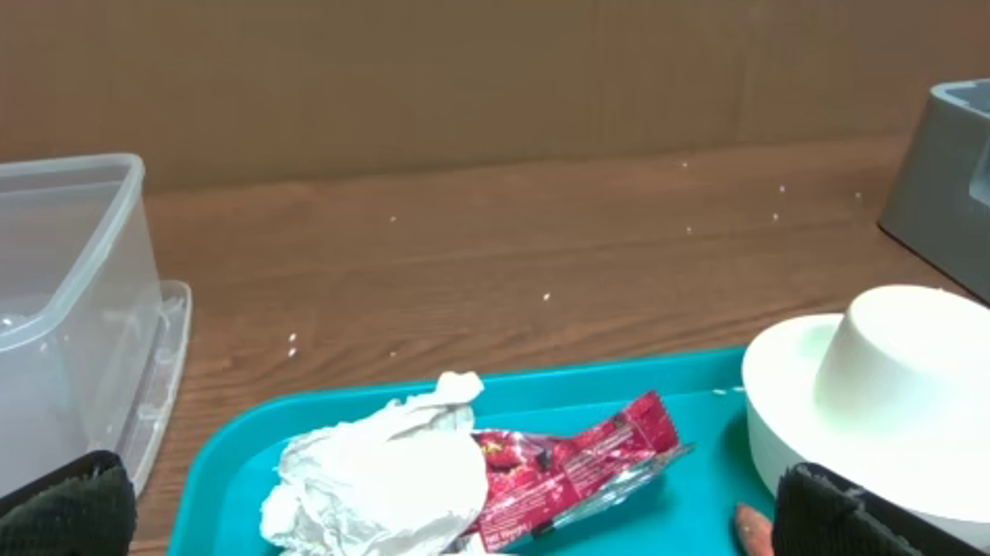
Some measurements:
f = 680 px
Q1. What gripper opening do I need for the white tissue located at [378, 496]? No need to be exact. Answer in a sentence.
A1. The white tissue located at [378, 496] is approximately 54 mm in width.

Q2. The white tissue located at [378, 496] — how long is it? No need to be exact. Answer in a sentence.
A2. From one end to the other, the white tissue located at [378, 496] is roughly 89 mm.

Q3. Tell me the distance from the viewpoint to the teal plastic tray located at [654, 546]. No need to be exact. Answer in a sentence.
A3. In this image, the depth of the teal plastic tray located at [654, 546] is roughly 271 mm.

